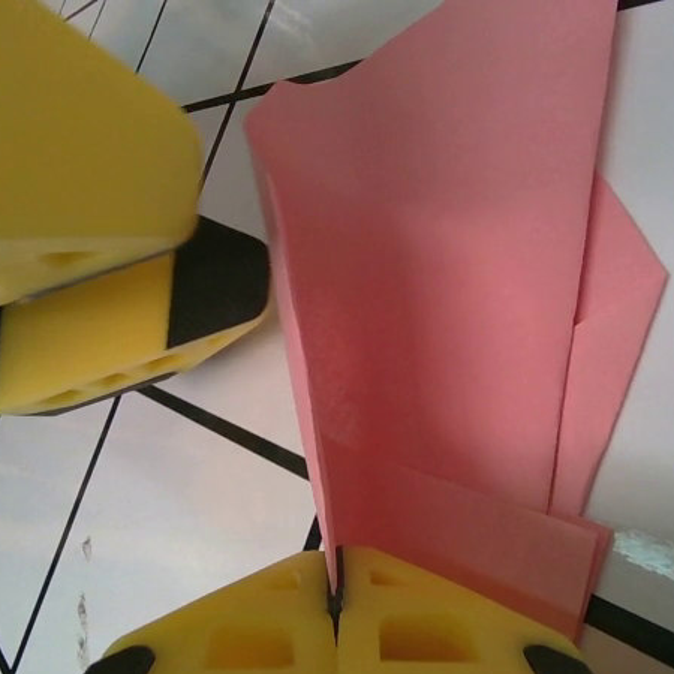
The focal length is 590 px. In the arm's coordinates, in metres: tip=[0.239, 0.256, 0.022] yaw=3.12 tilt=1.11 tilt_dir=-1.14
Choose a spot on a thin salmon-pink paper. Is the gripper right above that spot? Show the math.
Thin salmon-pink paper: at (426, 178)
Spot straight below the gripper: (390, 590)
Error right in the picture ≈ 0.020 m
Error up in the picture ≈ 0.076 m
Picture right, in the arm's axes = (cos(yaw), sin(yaw)) = (cos(3.12), sin(3.12)) = (-1.000, 0.022)
Picture up, in the arm's axes = (-sin(yaw), cos(yaw)) = (-0.022, -1.000)
Move = error right · picture right + error up · picture up = 0.020 · (-1.000, 0.022) + 0.076 · (-0.022, -1.000) = (-0.022, -0.076) m
Target = tip + move = (0.239, 0.256) + (-0.022, -0.076) = (0.217, 0.180) m
Length of the move = √((-0.022)² + (-0.076)²) = 0.079 m
Lined up (within 0.02 m)? 0.079 ≥ 0.02, so no
